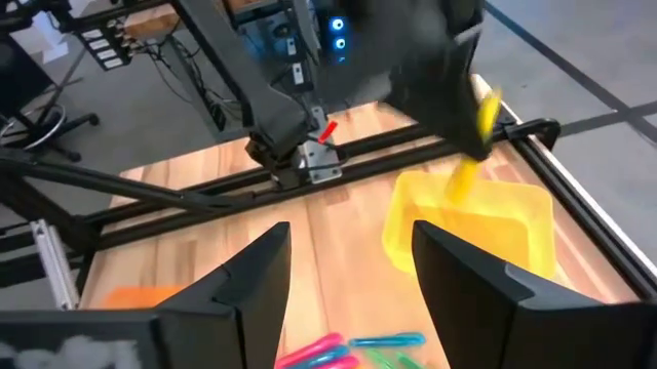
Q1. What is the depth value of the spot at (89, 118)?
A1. Estimated at 239.4 centimetres.

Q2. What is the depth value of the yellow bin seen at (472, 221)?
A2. Estimated at 46.8 centimetres.

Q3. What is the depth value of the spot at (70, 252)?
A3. Estimated at 53.9 centimetres.

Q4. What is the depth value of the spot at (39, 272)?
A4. Estimated at 55.7 centimetres.

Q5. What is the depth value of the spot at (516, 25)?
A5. Estimated at 226.8 centimetres.

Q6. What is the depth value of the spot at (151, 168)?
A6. Estimated at 67.9 centimetres.

